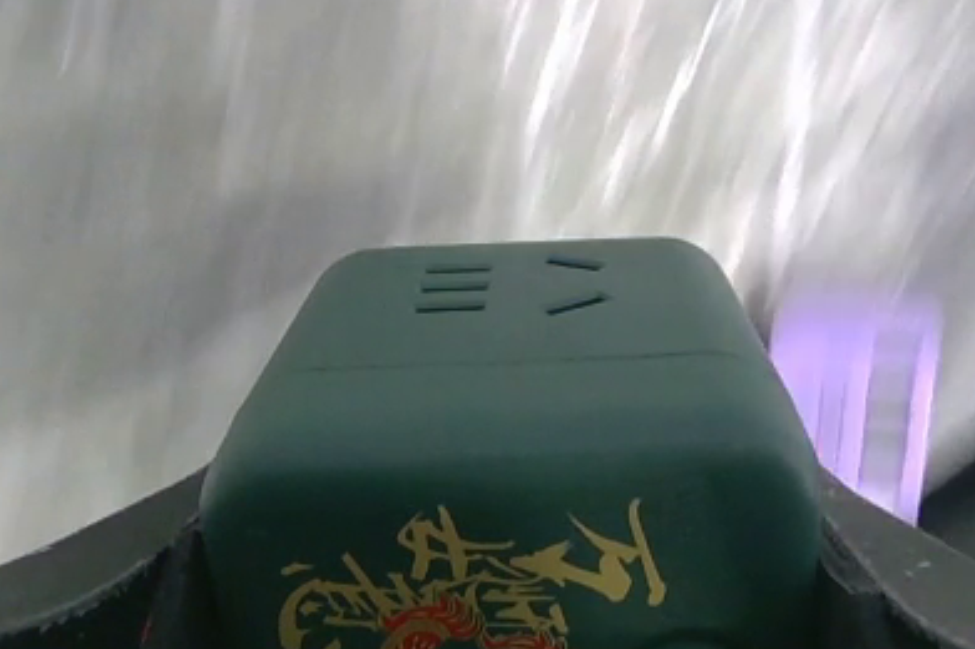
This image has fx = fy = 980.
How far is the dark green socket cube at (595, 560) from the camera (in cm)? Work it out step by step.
Actual span ~ 5.5 cm
Opposite edges: (212, 579), (818, 549)
Span in pixels = sqrt((818 - 212)**2 + (579 - 549)**2) = 607 px
Distance = focal length * actual span / span in pixels = 980 * 5.5 / 607 = 8.9 cm
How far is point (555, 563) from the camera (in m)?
0.086
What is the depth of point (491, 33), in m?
0.231
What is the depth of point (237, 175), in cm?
19.7
